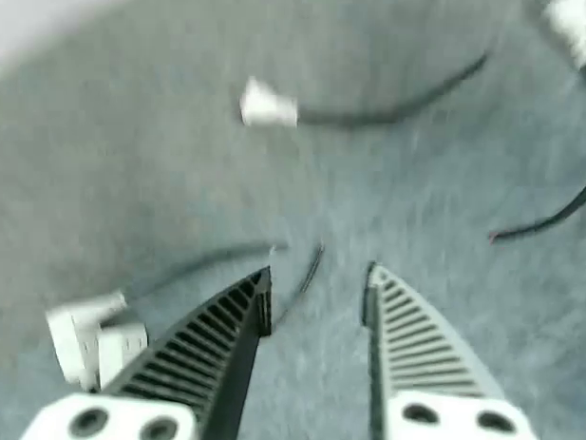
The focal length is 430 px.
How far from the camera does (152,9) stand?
0.350m

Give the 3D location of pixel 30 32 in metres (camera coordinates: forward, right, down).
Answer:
(0.386, -0.238, -0.170)

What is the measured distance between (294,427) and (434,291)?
0.390ft

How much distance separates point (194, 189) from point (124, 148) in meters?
0.076

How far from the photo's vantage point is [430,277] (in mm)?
252

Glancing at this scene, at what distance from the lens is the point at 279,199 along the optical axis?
0.291 metres

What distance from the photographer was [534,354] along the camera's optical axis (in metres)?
0.229

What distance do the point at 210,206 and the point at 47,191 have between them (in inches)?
6.37

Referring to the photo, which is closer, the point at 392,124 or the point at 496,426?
the point at 496,426

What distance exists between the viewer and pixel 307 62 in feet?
0.978

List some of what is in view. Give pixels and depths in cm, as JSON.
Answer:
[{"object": "loose plug", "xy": [268, 106], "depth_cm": 30.0}]

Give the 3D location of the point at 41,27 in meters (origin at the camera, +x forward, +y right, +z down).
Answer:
(0.384, -0.226, -0.173)

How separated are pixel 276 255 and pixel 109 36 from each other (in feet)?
0.792

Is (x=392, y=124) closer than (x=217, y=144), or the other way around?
(x=392, y=124)

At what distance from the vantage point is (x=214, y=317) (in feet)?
0.346

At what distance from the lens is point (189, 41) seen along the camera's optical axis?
334 mm

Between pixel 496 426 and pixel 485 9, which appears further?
pixel 485 9

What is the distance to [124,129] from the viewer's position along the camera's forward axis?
34.6 cm
